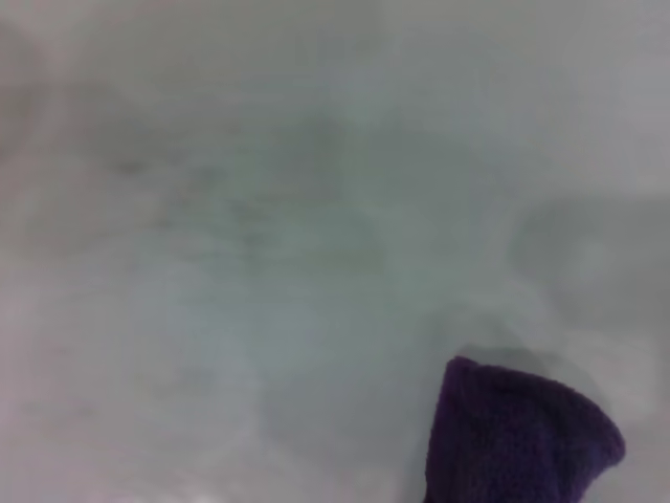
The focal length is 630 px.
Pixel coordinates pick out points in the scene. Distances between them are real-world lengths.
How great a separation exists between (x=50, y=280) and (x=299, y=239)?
9.6cm

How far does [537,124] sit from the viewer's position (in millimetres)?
263

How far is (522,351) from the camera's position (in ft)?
0.818

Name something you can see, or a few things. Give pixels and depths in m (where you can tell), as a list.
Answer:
- bare table (262,262): 0.250 m
- purple rag (519,436)

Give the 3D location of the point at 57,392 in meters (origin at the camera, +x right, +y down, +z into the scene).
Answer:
(-0.107, 0.052, 0.241)

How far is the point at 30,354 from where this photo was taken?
9.53 inches

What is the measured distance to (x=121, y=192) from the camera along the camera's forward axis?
0.817ft

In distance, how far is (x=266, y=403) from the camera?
24.4 centimetres

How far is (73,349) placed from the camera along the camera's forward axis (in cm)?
24.3

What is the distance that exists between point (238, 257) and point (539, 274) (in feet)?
0.394

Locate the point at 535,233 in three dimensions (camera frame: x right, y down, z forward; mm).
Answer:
(78, -8, 257)

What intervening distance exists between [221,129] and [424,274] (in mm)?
100

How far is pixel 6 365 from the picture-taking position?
0.792 feet

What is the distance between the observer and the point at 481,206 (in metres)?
0.257

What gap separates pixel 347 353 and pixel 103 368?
93mm
